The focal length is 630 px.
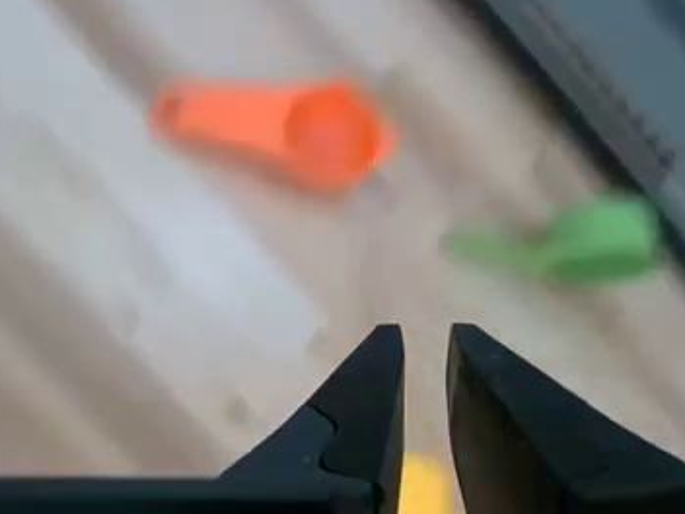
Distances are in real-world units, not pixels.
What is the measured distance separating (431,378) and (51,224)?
0.761ft

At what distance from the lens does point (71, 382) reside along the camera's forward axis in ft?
1.050

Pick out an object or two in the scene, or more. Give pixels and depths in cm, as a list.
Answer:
- yellow cup (417,505): 37.0 cm

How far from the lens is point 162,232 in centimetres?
34.8

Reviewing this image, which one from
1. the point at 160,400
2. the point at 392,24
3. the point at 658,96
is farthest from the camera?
the point at 658,96

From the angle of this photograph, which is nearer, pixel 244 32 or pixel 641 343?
pixel 244 32

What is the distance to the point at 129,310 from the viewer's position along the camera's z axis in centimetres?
33.5

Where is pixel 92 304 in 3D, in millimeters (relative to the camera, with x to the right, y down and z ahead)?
(-128, 24, 330)

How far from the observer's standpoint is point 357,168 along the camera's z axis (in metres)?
0.364

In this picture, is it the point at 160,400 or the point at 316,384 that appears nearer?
the point at 160,400

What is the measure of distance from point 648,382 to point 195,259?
33.0 cm

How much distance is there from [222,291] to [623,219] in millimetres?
244

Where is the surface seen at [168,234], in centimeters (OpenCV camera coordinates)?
(-9.5, -1.2, 34.9)

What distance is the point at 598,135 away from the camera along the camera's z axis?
1.467 feet

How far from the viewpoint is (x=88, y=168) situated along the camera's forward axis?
1.117ft

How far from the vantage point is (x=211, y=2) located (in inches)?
15.03

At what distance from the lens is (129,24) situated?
1.187 ft

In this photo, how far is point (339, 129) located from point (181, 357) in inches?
6.17
